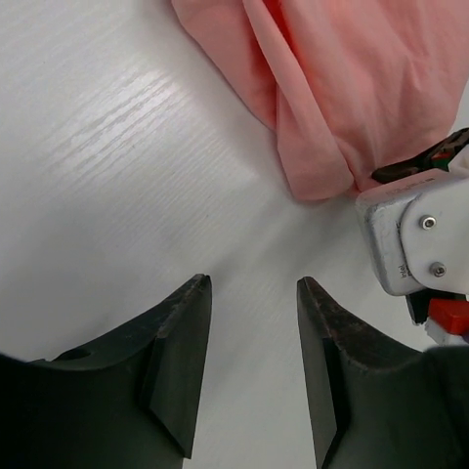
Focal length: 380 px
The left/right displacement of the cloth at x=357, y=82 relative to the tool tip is 6.5 cm right.
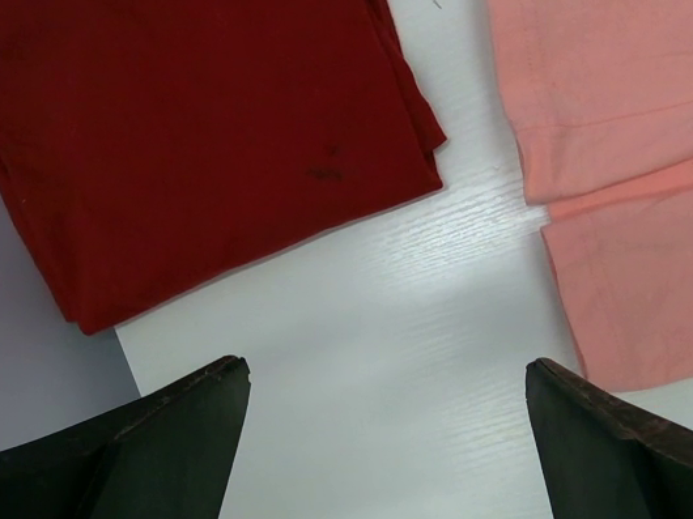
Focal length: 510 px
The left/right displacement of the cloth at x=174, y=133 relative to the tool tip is 12.6 cm left.
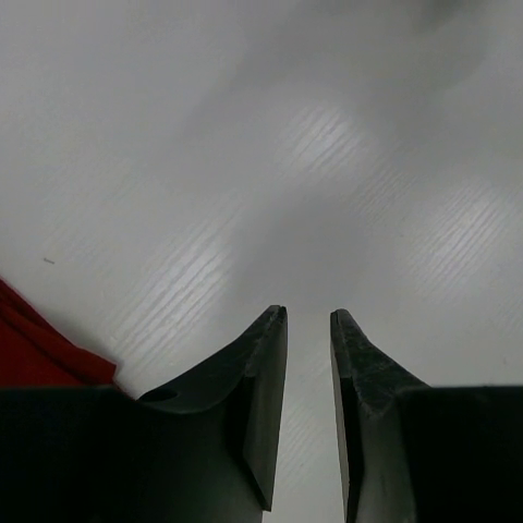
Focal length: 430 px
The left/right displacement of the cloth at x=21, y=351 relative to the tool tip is 15.5 cm left.
